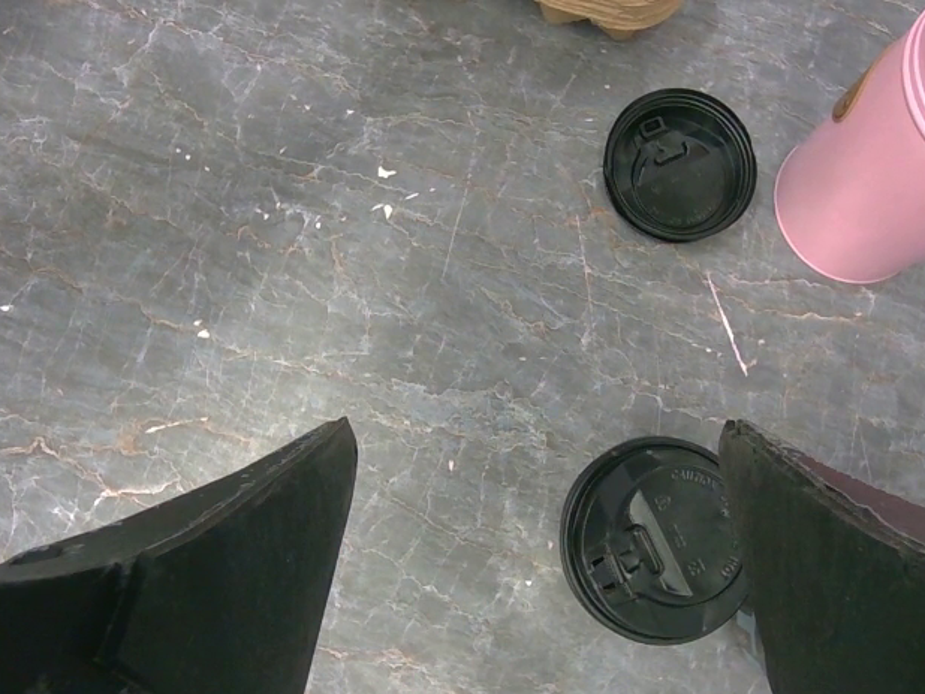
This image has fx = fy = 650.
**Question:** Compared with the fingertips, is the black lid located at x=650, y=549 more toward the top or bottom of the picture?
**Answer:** The black lid located at x=650, y=549 is nearer the bottom of the picture than the fingertips.

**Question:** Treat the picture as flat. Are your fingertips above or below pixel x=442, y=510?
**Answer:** In the picture, the fingertips are above pixel x=442, y=510.

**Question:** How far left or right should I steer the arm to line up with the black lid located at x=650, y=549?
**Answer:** 0.047 metres right, more or less.

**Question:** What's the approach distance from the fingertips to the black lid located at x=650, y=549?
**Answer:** Something like 0.031 metres.

